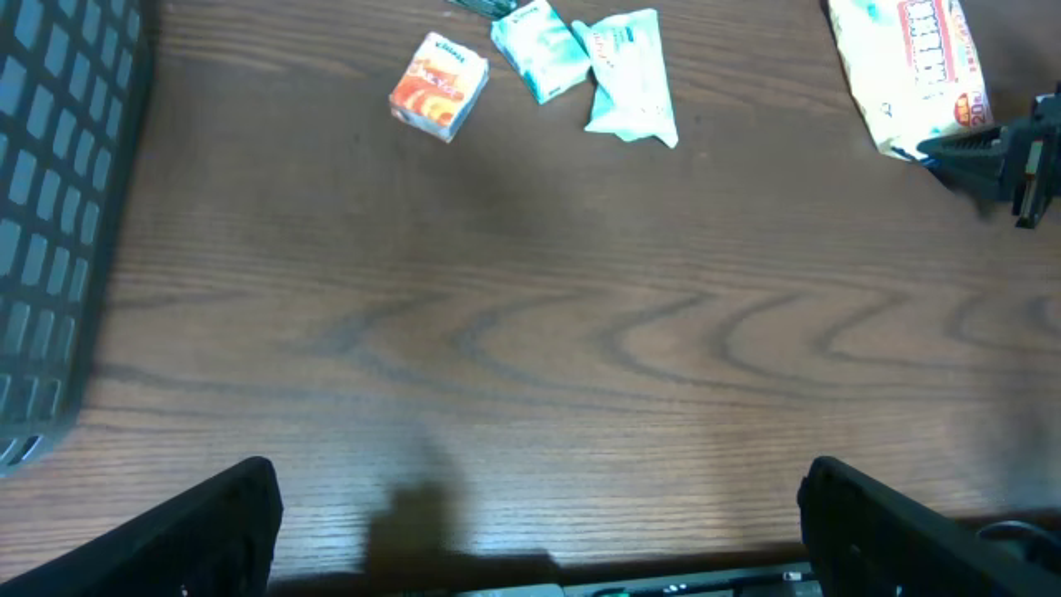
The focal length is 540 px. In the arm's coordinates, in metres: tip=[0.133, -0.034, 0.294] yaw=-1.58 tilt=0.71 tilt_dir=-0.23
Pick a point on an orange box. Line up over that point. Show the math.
Orange box: pixel (448, 73)
Where the gripper would land: (449, 443)
Gap right in the picture: about -0.016 m
Gap up in the picture: about 0.281 m
Picture right, in the arm's axes = (cos(yaw), sin(yaw)) = (cos(-1.58), sin(-1.58)) = (-0.009, -1.000)
Picture up, in the arm's axes = (-sin(yaw), cos(yaw)) = (1.000, -0.009)
Move = gap right * picture right + gap up * picture up = -0.016 * (-0.009, -1.000) + 0.281 * (1.000, -0.009) = (0.281, 0.013) m
Goal = tip + move = (0.133, -0.034) + (0.281, 0.013) = (0.414, -0.021) m
Distance to move = sqrt(0.281^2 + 0.013^2) = 0.281 m
Already lined up (within 0.02 m)? 0.281 >= 0.02, so no
